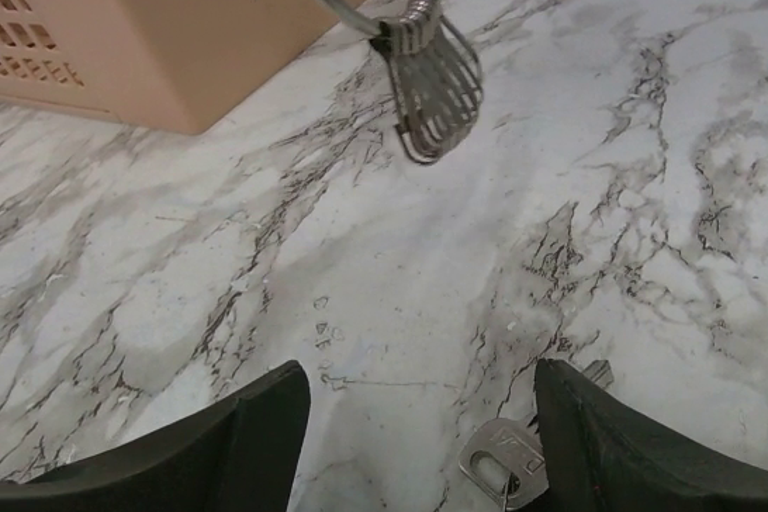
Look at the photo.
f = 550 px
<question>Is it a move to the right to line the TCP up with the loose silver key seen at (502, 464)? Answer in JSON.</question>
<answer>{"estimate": true}</answer>
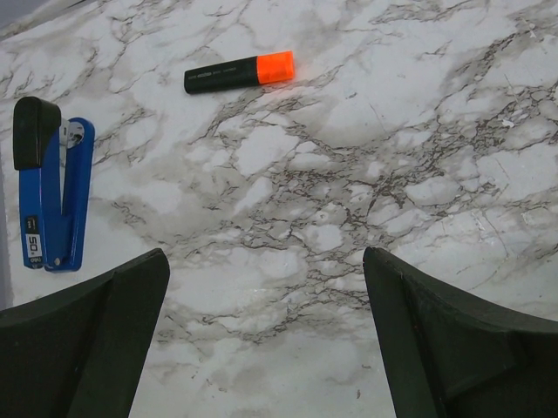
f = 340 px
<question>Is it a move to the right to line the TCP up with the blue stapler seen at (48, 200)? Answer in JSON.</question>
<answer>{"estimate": false}</answer>
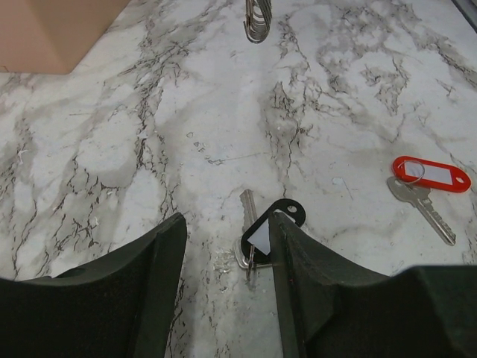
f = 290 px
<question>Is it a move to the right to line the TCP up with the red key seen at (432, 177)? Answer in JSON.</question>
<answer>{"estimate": true}</answer>
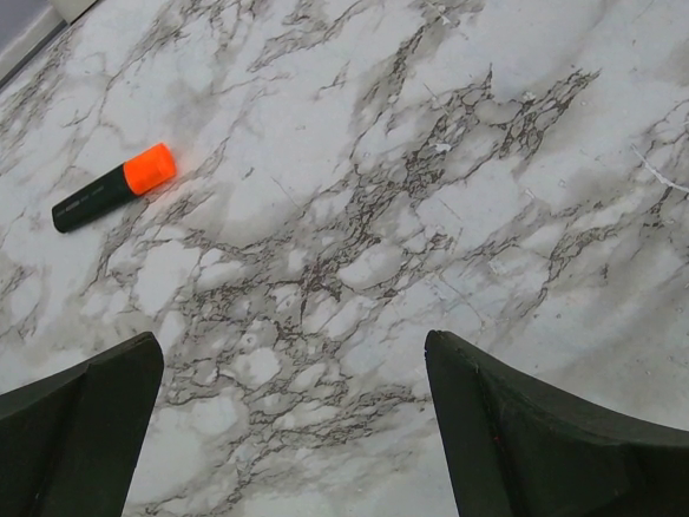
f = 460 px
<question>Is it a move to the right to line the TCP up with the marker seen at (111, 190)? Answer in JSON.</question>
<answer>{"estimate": false}</answer>
